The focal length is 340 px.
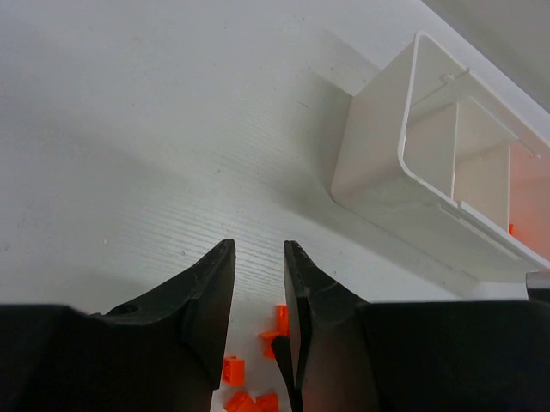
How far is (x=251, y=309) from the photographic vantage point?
9.79 inches

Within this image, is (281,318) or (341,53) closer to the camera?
(281,318)

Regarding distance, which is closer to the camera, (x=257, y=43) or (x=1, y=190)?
(x=1, y=190)

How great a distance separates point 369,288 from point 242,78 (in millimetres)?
220

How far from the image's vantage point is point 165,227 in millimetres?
231

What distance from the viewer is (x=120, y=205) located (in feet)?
0.72

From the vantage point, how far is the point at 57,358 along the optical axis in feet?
0.11

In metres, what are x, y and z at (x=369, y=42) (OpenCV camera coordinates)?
(0.108, -0.197, 0.390)

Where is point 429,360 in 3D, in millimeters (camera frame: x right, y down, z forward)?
(14, 14, 30)

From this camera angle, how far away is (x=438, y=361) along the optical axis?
0.100 ft

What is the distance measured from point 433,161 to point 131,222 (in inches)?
10.56

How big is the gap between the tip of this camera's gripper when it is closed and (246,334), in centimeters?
11.9

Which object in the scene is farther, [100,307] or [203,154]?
[203,154]

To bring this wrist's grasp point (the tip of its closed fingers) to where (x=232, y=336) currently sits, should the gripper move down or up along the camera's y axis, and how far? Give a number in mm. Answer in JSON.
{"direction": "down", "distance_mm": 73}

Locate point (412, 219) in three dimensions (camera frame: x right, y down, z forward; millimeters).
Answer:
(117, 7, 288)

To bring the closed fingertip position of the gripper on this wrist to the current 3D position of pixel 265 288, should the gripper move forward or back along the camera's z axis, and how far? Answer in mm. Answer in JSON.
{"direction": "forward", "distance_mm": 108}

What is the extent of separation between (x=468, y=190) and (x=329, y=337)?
39.1 centimetres

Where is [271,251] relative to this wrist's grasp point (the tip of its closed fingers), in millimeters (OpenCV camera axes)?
(2, 16, 118)

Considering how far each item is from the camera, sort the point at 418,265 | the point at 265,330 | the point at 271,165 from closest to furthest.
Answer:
the point at 265,330 → the point at 271,165 → the point at 418,265

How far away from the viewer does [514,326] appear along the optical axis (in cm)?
3.2

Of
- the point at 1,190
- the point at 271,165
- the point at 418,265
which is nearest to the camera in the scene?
the point at 1,190

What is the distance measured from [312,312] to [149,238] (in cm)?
18.0

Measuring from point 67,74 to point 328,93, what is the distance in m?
0.23

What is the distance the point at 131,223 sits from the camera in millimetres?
221

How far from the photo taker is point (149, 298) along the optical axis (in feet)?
0.27

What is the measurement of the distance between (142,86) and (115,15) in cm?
5.7

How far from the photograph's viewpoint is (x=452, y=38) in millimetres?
492
